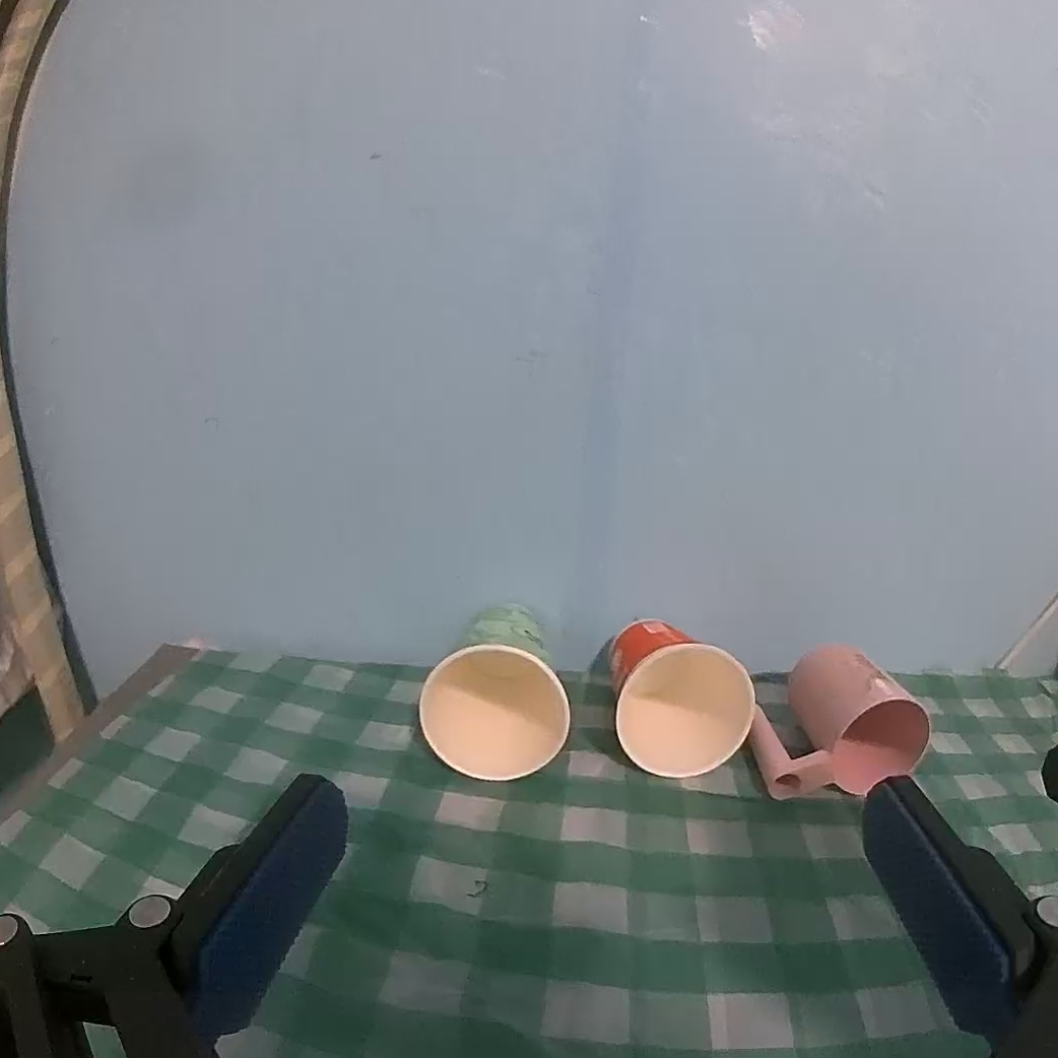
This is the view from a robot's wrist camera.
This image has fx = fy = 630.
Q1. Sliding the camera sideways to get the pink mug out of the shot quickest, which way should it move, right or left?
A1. Left.

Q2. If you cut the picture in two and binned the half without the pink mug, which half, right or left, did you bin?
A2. Left.

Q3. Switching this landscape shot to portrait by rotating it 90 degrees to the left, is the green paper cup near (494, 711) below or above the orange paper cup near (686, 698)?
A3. Below.

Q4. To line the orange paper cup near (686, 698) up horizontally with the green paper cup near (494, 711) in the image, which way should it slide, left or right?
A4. Left.

